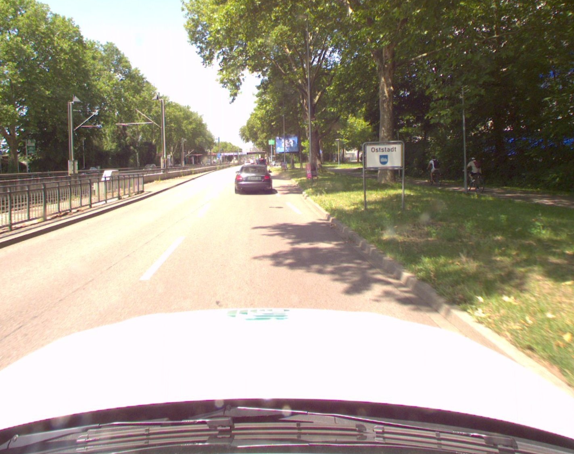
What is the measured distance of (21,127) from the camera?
46.6 meters

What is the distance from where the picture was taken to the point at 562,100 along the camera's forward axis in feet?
55.1

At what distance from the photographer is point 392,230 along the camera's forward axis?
7.45 metres

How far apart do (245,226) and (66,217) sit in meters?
5.11

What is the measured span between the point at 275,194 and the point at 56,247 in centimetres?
1247

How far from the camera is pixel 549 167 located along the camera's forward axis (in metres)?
22.2

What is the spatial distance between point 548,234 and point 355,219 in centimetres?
374

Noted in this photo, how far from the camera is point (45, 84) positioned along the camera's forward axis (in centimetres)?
4036

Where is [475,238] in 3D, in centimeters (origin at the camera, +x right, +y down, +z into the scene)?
(287, 14, 645)

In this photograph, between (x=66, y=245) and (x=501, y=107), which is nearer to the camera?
(x=66, y=245)

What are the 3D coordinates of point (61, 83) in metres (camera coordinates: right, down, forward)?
(-29.27, -18.10, 46.12)

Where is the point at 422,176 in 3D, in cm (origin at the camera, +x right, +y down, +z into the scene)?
(1221, -468, 3671)

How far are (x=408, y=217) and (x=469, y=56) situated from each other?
4.47 meters

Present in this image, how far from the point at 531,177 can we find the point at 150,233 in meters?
25.6

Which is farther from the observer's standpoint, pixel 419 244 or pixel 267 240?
pixel 267 240

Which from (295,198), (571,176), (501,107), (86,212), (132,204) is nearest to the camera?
(86,212)

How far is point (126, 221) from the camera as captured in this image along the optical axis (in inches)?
413

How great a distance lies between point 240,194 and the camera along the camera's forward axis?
740 inches

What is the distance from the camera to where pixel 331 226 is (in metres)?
9.48

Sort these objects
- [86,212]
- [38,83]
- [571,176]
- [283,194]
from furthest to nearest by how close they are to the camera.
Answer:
[38,83] → [571,176] → [283,194] → [86,212]

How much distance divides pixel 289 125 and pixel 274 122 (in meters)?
2.49

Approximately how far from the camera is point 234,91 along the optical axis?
30112mm

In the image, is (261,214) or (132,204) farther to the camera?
(132,204)
